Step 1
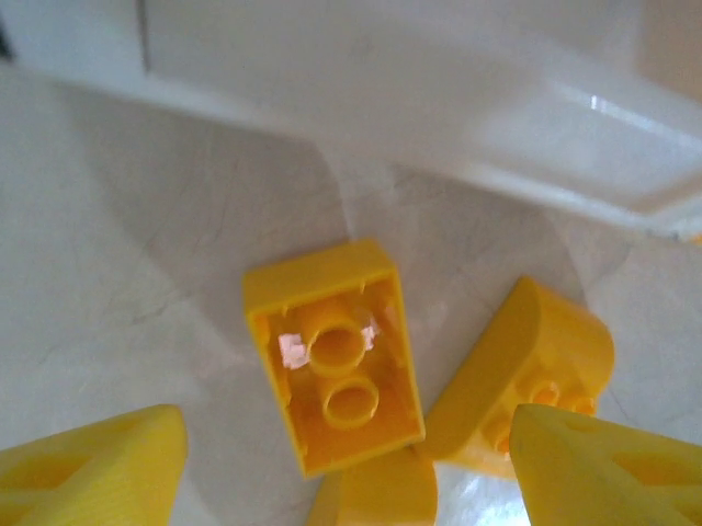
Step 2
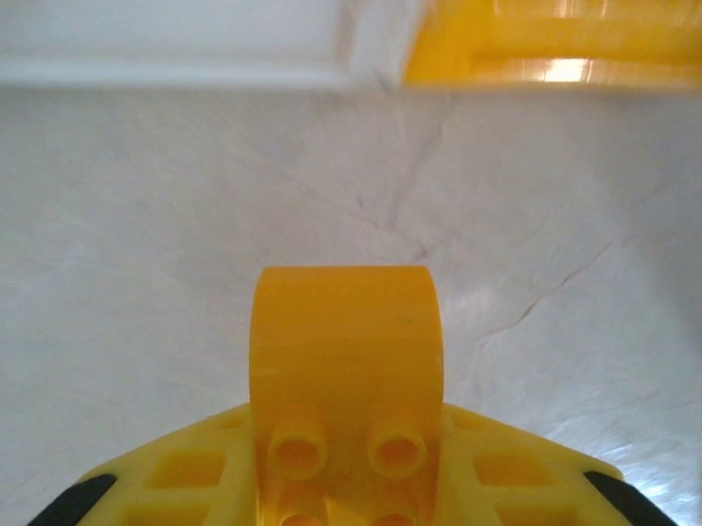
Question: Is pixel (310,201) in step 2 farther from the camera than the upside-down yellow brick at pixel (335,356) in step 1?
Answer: yes

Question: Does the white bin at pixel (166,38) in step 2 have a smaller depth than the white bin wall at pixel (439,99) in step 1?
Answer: no

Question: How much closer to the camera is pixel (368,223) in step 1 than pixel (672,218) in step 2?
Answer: 72 millimetres

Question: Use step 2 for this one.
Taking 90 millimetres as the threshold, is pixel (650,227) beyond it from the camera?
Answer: yes

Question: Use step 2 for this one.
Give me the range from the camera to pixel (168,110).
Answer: 131 millimetres

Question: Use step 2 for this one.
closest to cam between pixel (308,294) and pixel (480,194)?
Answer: pixel (308,294)

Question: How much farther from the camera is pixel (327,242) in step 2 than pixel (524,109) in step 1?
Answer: 90 millimetres

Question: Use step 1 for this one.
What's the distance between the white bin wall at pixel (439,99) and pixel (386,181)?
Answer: 44 millimetres

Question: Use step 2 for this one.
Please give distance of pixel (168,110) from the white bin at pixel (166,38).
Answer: 40 millimetres

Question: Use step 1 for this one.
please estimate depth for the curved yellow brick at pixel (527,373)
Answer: 112 millimetres

